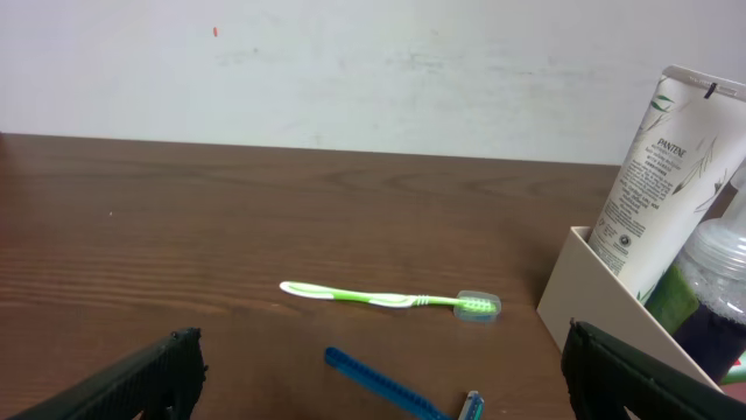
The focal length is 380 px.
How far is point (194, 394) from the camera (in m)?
0.091
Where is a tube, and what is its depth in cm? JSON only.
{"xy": [688, 149], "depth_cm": 21.4}
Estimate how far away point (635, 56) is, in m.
0.547
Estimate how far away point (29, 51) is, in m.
0.526
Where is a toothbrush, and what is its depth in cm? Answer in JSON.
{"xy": [301, 289], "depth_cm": 34.0}
